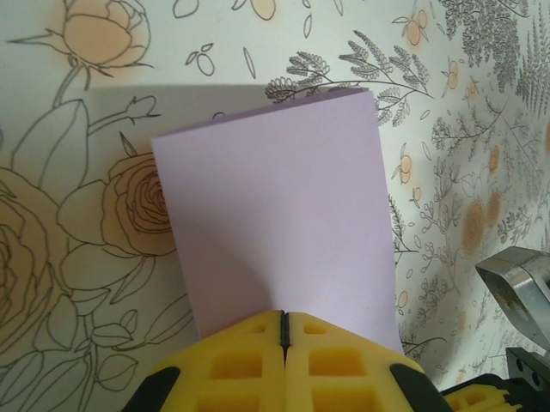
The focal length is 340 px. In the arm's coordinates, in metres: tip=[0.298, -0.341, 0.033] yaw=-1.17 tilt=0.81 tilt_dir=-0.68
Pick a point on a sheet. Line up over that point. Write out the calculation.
Sheet: at (275, 233)
Where the gripper would land: (249, 311)
Error right in the picture ≈ 0.001 m
Error up in the picture ≈ 0.027 m
Picture right, in the arm's axes = (cos(yaw), sin(yaw)) = (cos(-1.17), sin(-1.17)) = (0.390, -0.921)
Picture up, in the arm's axes = (-sin(yaw), cos(yaw)) = (0.921, 0.390)
Move = error right * picture right + error up * picture up = 0.001 * (0.390, -0.921) + 0.027 * (0.921, 0.390) = (0.025, 0.010) m
New position = tip + move = (0.298, -0.341) + (0.025, 0.010) = (0.323, -0.331) m
Length of the move = sqrt(0.025^2 + 0.010^2) = 0.027 m
Already lined up (within 0.02 m)? 0.027 >= 0.02, so no
